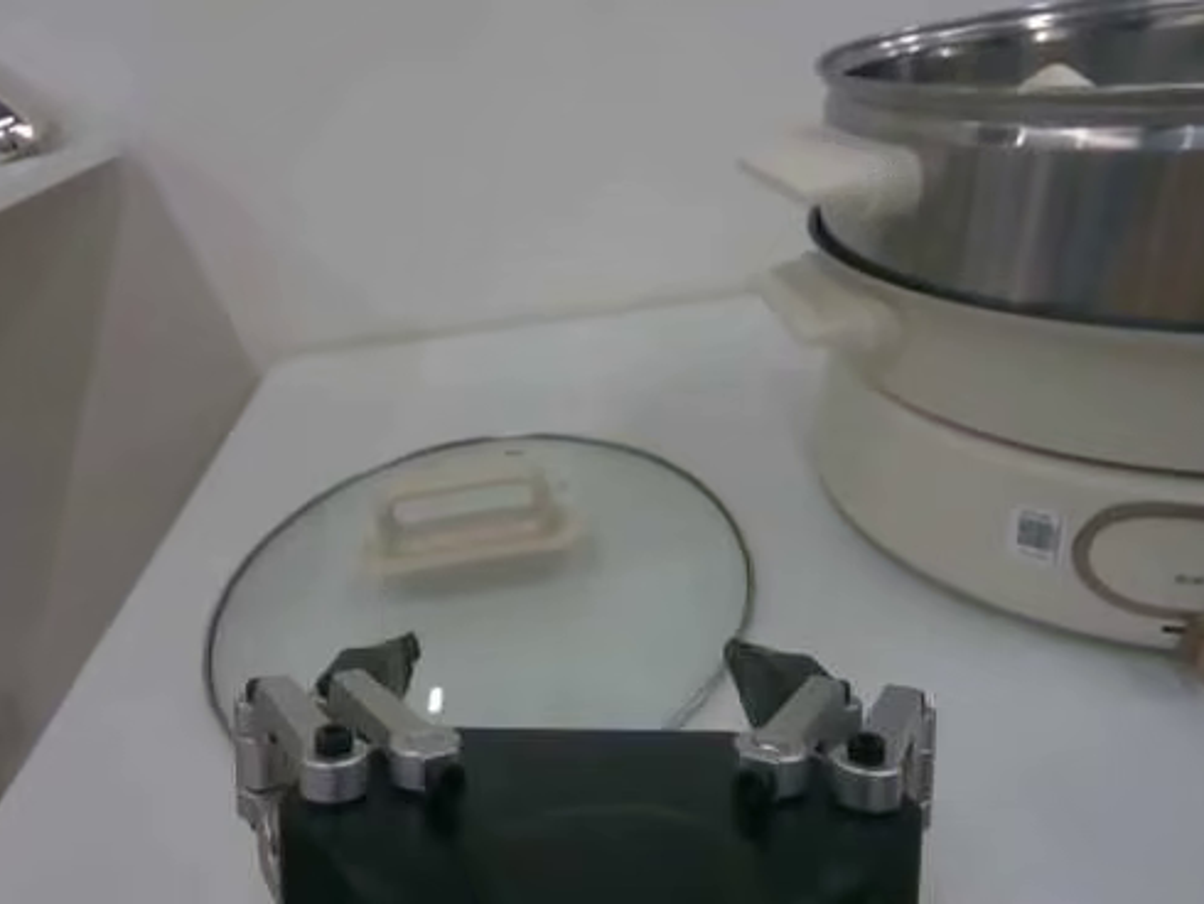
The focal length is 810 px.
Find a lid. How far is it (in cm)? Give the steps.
Pixel: (546, 551)
Endpoints: (235, 576), (754, 584)
Size in the image = sqrt((754 - 235)^2 + (584 - 576)^2) = 519 px
Real size ≈ 28.2 cm
Depth = focal length * real size / size in the image = 810 * 28.2 / 519 = 44.0 cm
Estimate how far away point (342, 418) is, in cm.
60.6
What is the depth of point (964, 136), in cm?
27.5
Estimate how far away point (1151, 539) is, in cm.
29.9
